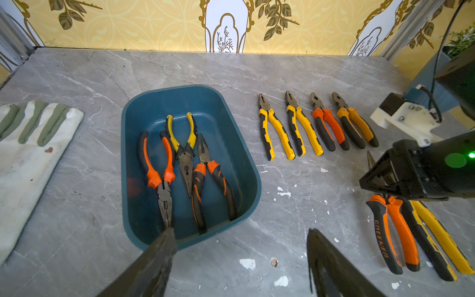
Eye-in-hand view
end effector advance needed to reach the smooth teal plastic box at pixel (x=239, y=154): 0.169 m.
